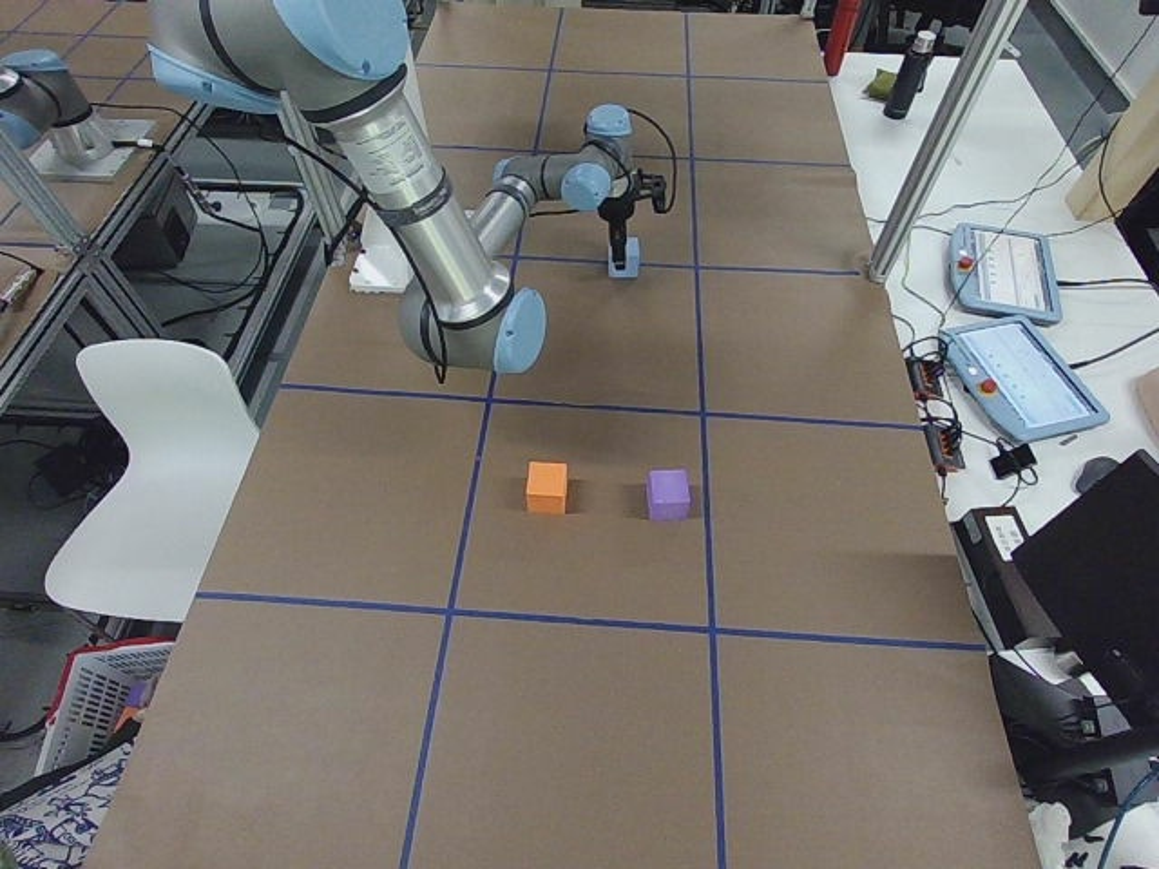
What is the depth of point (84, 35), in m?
2.09
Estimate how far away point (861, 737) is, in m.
0.92
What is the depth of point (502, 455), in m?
1.18
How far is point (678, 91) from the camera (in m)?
1.88
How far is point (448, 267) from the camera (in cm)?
81.9
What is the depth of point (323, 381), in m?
1.27
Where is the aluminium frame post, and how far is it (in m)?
(993, 33), 1.020 m
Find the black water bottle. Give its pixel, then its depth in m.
(911, 78), 1.908 m
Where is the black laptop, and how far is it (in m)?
(1094, 569), 0.866 m
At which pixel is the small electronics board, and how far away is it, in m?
(940, 422), 1.298 m
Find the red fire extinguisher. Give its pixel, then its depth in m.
(842, 28), 1.993 m
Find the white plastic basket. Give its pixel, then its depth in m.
(89, 697), 1.610 m
